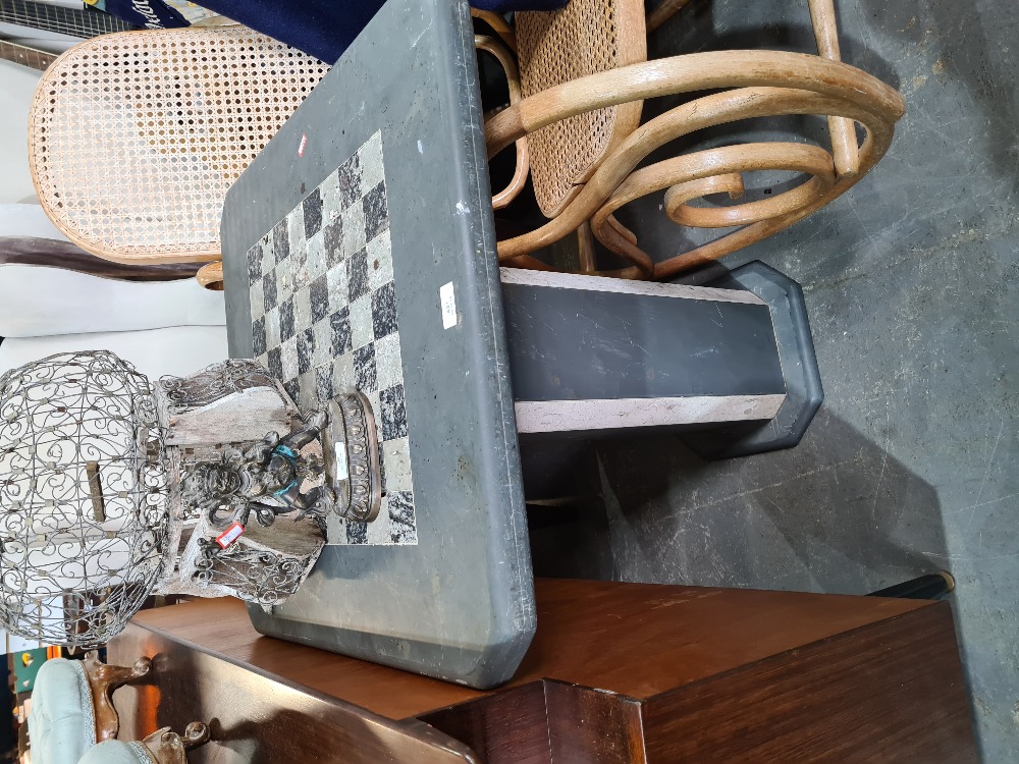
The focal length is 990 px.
Input: Does the cane chair back located at (157, 134) measure less than 0.2 meters from side to side?
Output: Nope.
Input: Estimate the camera's range to the cane chair back located at (157, 134). I need it in meters. No need to be exact.
Output: The camera is 1.8 meters from the cane chair back located at (157, 134).
